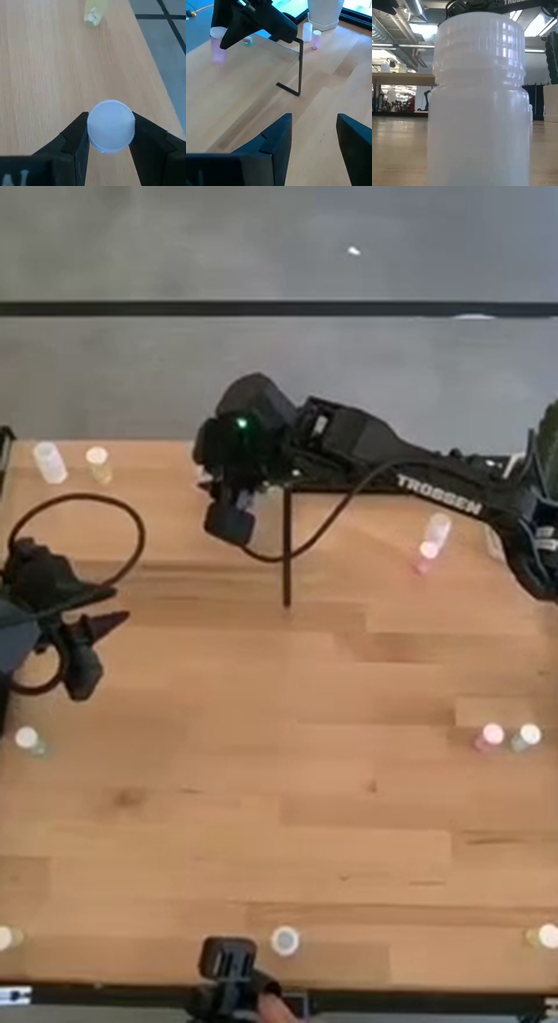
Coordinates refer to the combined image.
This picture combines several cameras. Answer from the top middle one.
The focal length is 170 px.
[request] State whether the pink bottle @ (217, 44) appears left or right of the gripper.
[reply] The lateral correction needed for the pink bottle @ (217, 44) is to the left.
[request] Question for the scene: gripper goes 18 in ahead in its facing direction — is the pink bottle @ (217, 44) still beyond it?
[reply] no
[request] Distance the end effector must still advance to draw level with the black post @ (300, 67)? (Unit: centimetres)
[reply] The along-axis distance from the fingertips to the black post @ (300, 67) works out to 28.0 cm.
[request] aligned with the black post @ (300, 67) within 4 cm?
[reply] yes
